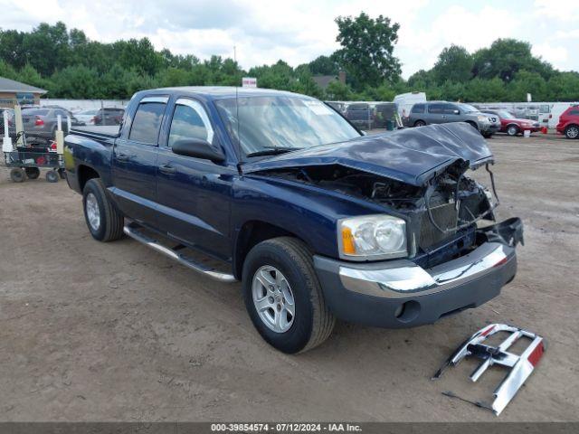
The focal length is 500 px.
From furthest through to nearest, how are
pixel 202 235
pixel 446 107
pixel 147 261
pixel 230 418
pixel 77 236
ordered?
pixel 446 107 > pixel 77 236 > pixel 147 261 > pixel 202 235 > pixel 230 418

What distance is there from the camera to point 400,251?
3.15m

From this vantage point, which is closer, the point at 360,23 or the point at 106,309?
the point at 106,309

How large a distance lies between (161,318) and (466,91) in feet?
173

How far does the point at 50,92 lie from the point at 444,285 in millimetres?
54020

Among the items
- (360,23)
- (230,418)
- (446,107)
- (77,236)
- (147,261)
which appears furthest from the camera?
(360,23)

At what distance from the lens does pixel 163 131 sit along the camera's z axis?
4.77 meters

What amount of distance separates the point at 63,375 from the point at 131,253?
265 centimetres

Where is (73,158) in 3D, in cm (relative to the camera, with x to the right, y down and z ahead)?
(-281, -76, 646)

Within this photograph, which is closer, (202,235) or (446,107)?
(202,235)

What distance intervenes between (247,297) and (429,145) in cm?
174

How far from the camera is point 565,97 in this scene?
4478 cm

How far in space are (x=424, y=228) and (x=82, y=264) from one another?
3901mm

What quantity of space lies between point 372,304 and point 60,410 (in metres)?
1.98

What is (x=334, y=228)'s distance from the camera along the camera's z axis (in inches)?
121

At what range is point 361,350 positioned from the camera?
12.2 feet

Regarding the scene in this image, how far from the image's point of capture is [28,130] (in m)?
18.9

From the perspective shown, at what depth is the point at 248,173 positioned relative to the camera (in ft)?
12.3

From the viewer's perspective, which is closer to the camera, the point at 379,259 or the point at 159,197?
the point at 379,259

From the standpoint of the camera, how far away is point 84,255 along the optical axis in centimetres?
585

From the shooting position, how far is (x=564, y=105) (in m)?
29.5

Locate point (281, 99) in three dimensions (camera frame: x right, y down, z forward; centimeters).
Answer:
(-7, -111, 468)

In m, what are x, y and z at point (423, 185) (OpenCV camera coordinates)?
(0.86, -0.20, 3.20)
